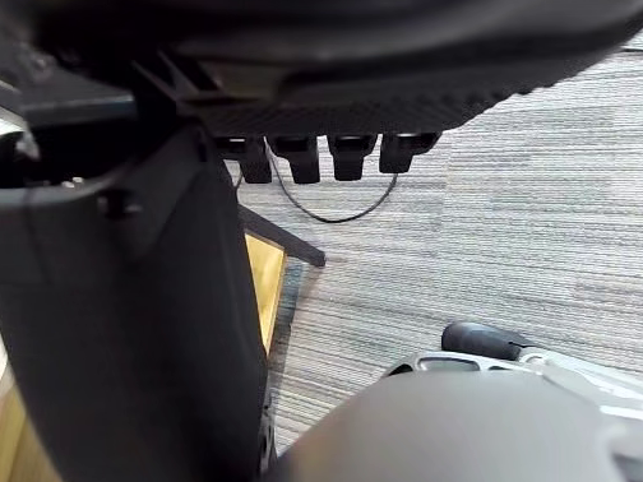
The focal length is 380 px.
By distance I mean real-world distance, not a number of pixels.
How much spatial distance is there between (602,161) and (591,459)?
581mm

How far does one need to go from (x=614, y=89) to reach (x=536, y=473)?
666 millimetres

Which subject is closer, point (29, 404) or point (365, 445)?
point (29, 404)

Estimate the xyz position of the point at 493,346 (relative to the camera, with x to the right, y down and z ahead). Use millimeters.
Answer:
(237, 145, 544)

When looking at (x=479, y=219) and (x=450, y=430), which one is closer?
(x=450, y=430)

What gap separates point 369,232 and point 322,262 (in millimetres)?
95

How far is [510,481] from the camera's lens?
0.081 metres

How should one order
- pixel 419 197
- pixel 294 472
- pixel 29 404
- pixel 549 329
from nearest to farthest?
pixel 29 404, pixel 294 472, pixel 549 329, pixel 419 197

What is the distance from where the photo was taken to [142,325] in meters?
0.050

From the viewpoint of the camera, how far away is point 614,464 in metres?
0.099

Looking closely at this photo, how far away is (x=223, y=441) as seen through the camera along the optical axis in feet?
0.214

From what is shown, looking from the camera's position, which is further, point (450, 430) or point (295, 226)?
point (295, 226)

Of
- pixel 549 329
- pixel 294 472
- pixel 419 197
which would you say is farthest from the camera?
pixel 419 197

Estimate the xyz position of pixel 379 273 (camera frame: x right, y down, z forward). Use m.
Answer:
(0.095, 0.053, 0.629)

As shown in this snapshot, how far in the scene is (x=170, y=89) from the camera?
0.049 metres

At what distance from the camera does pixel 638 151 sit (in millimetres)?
536

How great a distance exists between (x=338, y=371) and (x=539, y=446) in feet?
1.776

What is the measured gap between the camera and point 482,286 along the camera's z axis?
568 millimetres

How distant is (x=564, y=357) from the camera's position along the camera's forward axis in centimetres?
51.3

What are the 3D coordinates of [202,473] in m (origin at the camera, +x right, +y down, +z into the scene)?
(-0.019, 0.038, 0.063)

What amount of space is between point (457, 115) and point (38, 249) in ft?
0.199

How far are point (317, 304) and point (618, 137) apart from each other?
507 mm

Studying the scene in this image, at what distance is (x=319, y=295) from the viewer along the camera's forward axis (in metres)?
0.660
